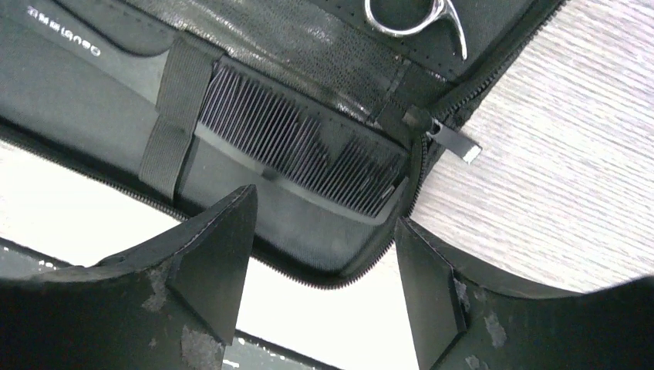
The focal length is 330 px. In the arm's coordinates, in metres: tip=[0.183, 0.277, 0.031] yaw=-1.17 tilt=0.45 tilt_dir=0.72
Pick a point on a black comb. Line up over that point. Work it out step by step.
Black comb: pixel (346, 165)
Spot straight below the gripper: (325, 212)
Gap right in the picture ~ 0.010 m
Gap up in the picture ~ 0.025 m
Picture right, in the arm's axes = (cos(yaw), sin(yaw)) = (cos(-1.17), sin(-1.17)) = (0.390, -0.921)
Picture up, in the arm's axes = (-sin(yaw), cos(yaw)) = (0.921, 0.390)
Move = gap right * picture right + gap up * picture up = 0.010 * (0.390, -0.921) + 0.025 * (0.921, 0.390) = (0.027, 0.001) m
New position = tip + move = (0.183, 0.277) + (0.027, 0.001) = (0.210, 0.278) m
Length of the move = sqrt(0.027**2 + 0.001**2) = 0.027 m
Already lined up (within 0.02 m)? 0.027 >= 0.02, so no
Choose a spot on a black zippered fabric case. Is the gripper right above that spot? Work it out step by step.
Black zippered fabric case: pixel (189, 99)
Spot straight below the gripper: (325, 212)
Gap right in the picture ~ -0.058 m
Gap up in the picture ~ 0.052 m
Picture right, in the arm's axes = (cos(yaw), sin(yaw)) = (cos(-1.17), sin(-1.17)) = (0.390, -0.921)
Picture up, in the arm's axes = (-sin(yaw), cos(yaw)) = (0.921, 0.390)
Move = gap right * picture right + gap up * picture up = -0.058 * (0.390, -0.921) + 0.052 * (0.921, 0.390) = (0.025, 0.074) m
New position = tip + move = (0.183, 0.277) + (0.025, 0.074) = (0.208, 0.351) m
Length of the move = sqrt(0.025**2 + 0.074**2) = 0.078 m
Lined up (within 0.02 m)? 0.078 >= 0.02, so no
